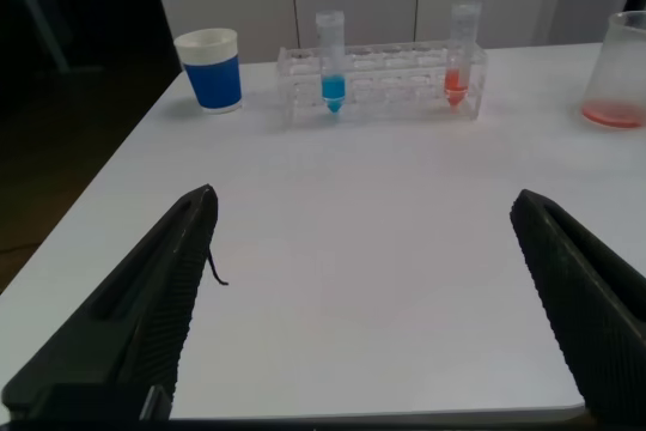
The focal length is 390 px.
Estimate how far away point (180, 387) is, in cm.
23.2
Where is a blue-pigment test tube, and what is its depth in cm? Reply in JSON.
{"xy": [330, 19], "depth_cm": 41.4}
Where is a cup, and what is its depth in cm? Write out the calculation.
Pixel: (206, 47)
Opposite edges: (204, 30), (211, 112)
Size in pixels = sqrt((211 - 204)^2 + (112 - 30)^2) = 82 px
True size ≈ 10.4 cm
Distance from the camera = focal length * true size / size in pixels = 390 * 10.4 / 82 = 49.5 cm
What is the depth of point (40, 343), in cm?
26.2
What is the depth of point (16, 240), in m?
1.536
